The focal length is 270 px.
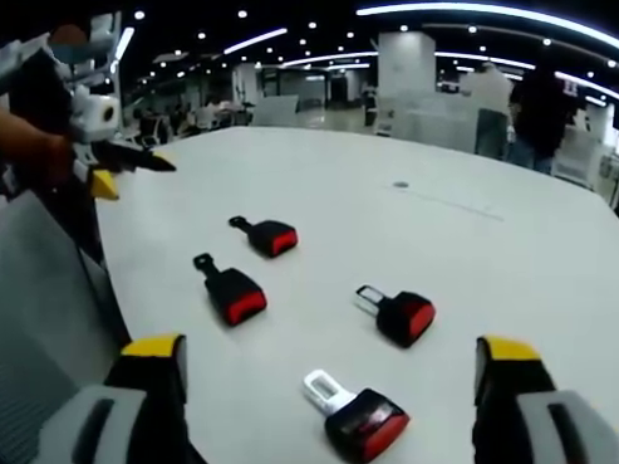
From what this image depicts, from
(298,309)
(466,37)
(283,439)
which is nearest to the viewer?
(283,439)

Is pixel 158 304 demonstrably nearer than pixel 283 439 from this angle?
No

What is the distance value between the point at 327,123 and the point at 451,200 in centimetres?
510.2

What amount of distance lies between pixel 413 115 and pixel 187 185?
1.121 meters

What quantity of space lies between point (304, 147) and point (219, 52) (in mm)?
5814

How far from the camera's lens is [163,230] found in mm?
451

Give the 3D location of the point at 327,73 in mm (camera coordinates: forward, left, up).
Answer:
(5201, -366, 3559)

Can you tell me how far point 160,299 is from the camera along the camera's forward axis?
0.947ft

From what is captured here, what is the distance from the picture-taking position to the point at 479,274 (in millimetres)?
297

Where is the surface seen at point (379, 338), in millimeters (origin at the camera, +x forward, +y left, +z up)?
(235, -67, -103)

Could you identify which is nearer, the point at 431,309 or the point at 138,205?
the point at 431,309

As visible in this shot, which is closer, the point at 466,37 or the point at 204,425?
the point at 204,425

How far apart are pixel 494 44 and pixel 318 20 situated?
372.8 centimetres

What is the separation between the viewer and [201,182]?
0.687m

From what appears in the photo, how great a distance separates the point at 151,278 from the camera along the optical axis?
326mm

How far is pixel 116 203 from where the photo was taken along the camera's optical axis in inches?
23.96

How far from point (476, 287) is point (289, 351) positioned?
9.25 inches

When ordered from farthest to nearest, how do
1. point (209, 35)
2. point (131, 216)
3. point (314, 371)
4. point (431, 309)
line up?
point (209, 35)
point (131, 216)
point (431, 309)
point (314, 371)

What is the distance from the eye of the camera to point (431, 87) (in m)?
4.140

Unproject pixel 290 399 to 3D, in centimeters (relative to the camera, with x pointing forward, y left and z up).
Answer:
(18.5, 1.7, -13.6)

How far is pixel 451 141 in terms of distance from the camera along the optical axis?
42.46 inches

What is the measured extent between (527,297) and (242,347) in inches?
13.43

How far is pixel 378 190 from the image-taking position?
1.872 ft
